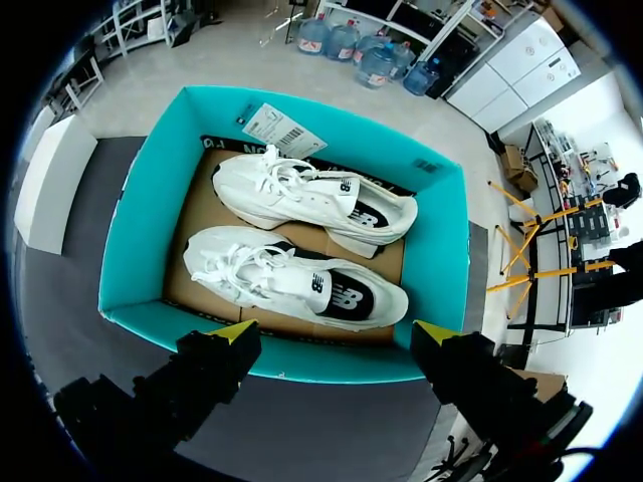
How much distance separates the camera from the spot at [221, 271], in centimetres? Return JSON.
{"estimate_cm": 19.3}
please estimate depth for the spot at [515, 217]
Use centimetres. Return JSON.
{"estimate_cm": 171.9}
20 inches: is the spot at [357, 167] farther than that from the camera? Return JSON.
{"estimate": false}
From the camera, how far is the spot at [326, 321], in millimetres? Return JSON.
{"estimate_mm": 221}
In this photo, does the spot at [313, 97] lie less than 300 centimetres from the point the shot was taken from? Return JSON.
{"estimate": true}
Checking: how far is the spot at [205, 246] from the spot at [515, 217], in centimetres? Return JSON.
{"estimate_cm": 265.3}
